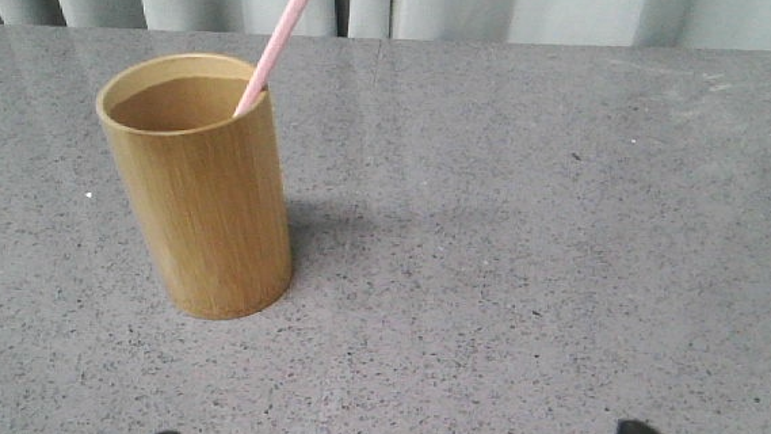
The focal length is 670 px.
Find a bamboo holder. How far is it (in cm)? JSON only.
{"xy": [198, 167], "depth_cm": 31.6}
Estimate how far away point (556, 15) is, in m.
0.658
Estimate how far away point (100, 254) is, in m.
0.438
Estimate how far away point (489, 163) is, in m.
0.514
